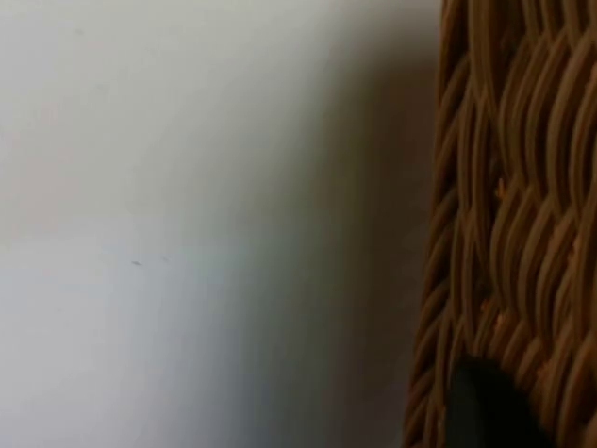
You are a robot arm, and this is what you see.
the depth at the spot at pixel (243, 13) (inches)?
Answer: ~5.9 in.
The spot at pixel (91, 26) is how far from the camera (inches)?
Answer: ~5.0 in.
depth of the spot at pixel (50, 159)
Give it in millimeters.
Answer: ~130 mm.
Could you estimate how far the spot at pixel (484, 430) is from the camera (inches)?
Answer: ~3.4 in.
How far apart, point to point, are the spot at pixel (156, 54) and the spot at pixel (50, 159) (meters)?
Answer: ~0.034 m.
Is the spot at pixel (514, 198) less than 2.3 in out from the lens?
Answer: No.
